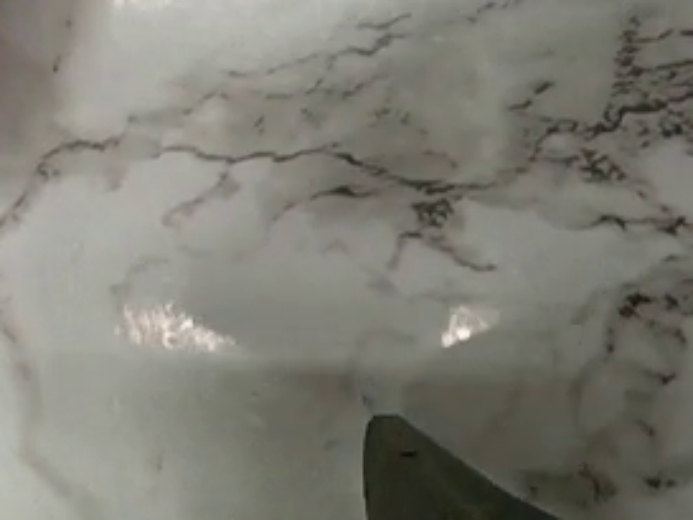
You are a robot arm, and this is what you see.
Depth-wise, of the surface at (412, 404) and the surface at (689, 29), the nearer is the surface at (689, 29).
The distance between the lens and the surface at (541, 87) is 14.0 centimeters.
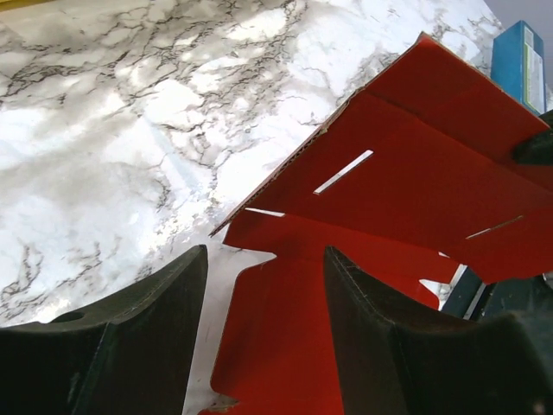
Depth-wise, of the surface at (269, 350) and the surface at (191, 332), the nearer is the surface at (191, 332).
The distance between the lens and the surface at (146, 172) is 21.2 centimeters.
